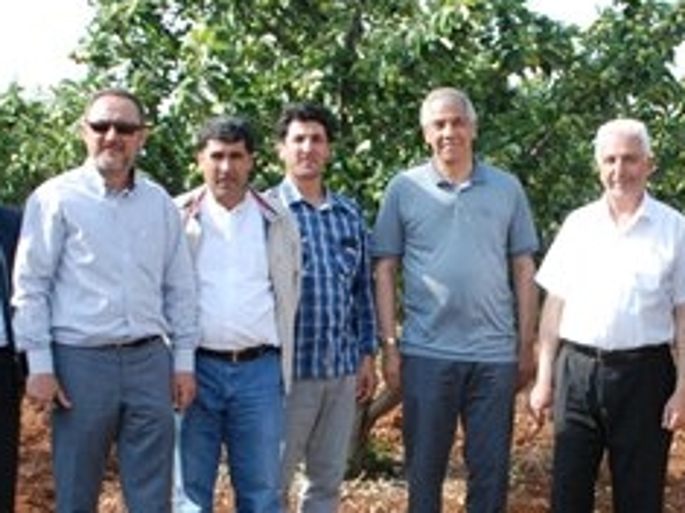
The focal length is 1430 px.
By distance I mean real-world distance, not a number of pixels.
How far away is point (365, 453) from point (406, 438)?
2732 mm

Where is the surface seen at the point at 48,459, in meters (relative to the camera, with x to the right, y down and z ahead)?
(-1.93, 1.34, 9.45)

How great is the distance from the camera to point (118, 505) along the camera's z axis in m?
8.15

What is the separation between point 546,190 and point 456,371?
7.29 ft

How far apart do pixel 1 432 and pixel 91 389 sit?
1.38 ft

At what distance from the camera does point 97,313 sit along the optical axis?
558cm

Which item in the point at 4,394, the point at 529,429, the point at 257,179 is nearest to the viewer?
the point at 4,394

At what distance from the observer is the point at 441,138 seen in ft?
20.0

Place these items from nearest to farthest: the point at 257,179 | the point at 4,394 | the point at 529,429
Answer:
the point at 4,394 < the point at 257,179 < the point at 529,429

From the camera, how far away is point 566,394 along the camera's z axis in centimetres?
591

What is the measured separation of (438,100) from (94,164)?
58.4 inches

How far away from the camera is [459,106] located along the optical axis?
6.11 meters

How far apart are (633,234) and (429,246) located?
902mm

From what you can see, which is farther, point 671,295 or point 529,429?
point 529,429

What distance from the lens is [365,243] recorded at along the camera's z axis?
632cm

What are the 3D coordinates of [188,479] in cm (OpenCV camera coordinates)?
(-65, 94, 599)

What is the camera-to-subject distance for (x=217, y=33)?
25.1ft

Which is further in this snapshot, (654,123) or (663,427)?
(654,123)

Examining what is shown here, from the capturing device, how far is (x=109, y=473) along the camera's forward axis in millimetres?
9472

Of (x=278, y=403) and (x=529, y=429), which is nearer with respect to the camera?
(x=278, y=403)

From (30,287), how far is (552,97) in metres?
3.44

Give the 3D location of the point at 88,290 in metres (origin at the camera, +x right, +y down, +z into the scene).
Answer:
(-0.98, 0.13, 5.59)

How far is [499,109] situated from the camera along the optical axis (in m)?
7.81
